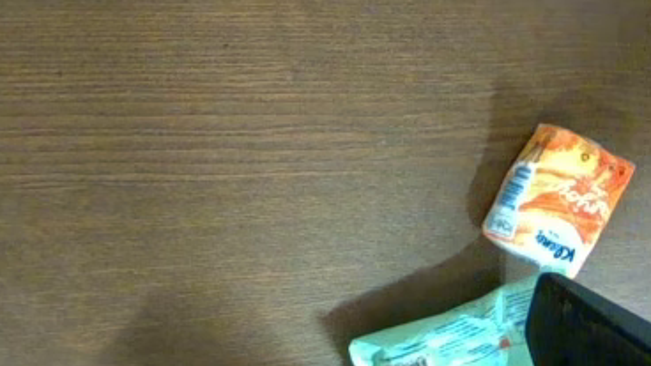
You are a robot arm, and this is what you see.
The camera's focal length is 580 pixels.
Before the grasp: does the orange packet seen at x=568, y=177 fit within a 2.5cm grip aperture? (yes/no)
no
